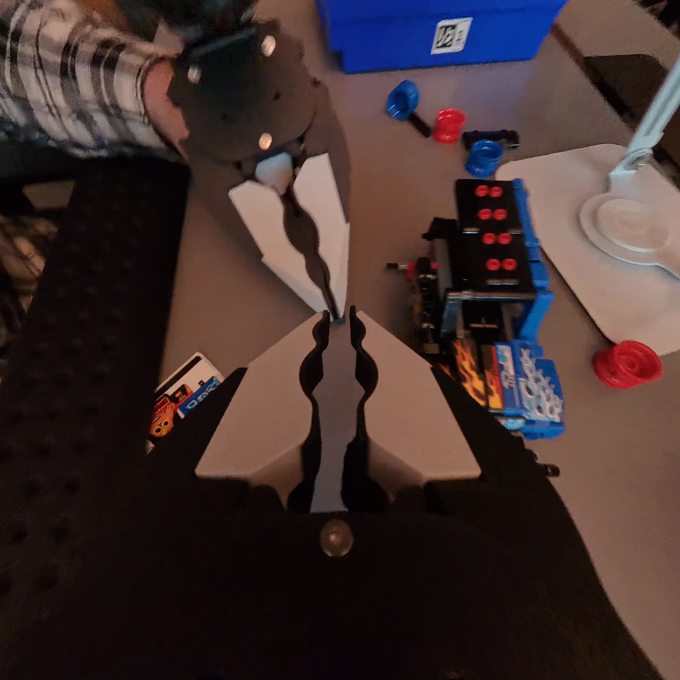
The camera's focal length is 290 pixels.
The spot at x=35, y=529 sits 15.5 centimeters from the camera.
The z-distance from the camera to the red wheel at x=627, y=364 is 20.5 centimeters.
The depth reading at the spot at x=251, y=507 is 5.8 centimeters.
